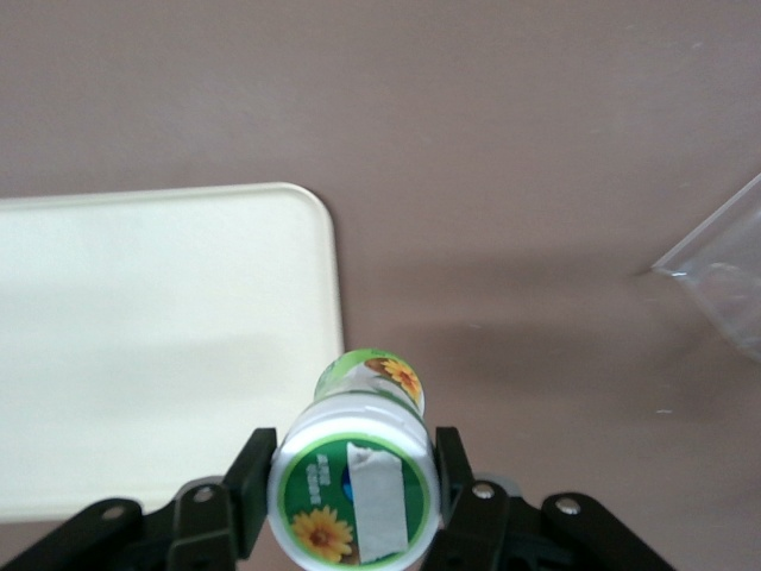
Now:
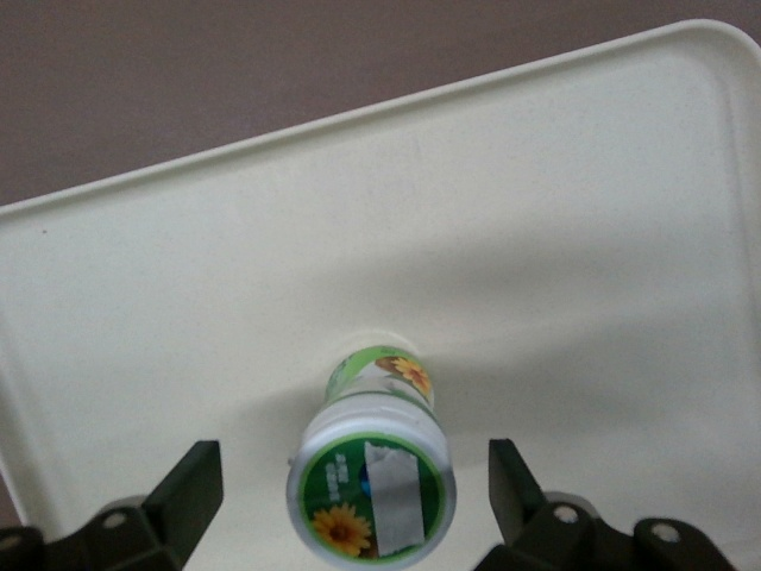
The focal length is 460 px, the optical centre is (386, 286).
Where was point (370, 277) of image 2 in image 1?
[109, 291]
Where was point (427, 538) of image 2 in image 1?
moved
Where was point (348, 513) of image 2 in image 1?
moved
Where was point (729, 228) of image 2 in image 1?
[319, 303]
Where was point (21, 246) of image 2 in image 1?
out of view
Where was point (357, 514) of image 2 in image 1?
moved
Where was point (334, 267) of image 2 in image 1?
[88, 281]
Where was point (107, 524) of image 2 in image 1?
on the gripper
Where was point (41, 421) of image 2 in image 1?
out of view
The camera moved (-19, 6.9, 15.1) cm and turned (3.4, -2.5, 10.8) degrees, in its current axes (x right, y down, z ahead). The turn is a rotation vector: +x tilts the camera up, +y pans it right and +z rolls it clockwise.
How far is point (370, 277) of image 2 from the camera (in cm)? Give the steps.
Match in image 1: (109, 291)
Lens distortion: small
Corrected for the turn = (109, 291) rotated by (-3.4, 2.5, -10.8) degrees = (142, 367)
Parallax in x = 142 - 370 = -228 px
Pixels from centre = 142 - 386 = -244 px
Depth = (focal length · move right - pixels from centre · move ahead) / parallax = (460 · (-19) - (-244) · 15.1) / (-228) = (-8740 - (-3684.4)) / (-228) = -5055.6 / (-228) = 22.2 cm
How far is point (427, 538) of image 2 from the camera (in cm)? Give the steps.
Match in image 1: it moved, so can't triangulate
Estimated depth ≈ 14.2 cm
